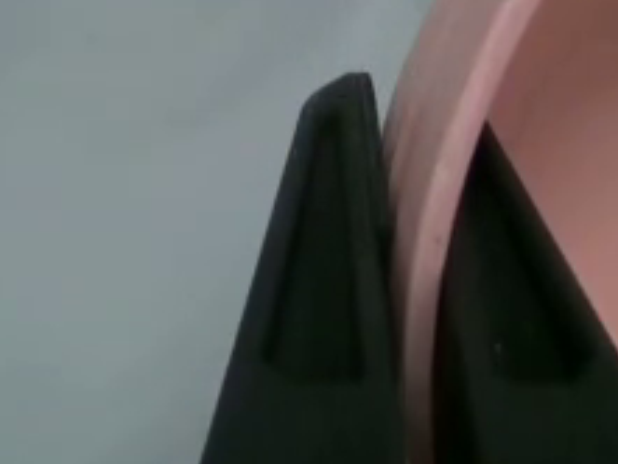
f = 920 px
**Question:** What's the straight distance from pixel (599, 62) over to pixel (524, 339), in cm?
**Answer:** about 6.7 cm

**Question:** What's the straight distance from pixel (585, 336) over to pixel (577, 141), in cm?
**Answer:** about 6.7 cm

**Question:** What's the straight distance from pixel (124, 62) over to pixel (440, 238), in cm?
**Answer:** about 31.0 cm

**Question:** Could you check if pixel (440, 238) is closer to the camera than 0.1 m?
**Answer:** yes

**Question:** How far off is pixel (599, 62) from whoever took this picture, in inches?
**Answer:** about 5.2 in

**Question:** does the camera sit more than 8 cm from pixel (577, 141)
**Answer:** yes

